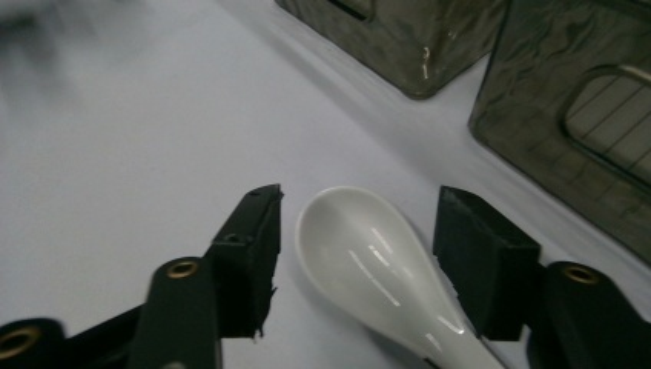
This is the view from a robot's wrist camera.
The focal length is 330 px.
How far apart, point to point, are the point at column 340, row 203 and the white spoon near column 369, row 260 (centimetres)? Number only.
2.9
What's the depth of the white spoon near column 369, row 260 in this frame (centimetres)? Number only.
13.7
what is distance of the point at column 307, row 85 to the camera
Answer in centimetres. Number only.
19.4
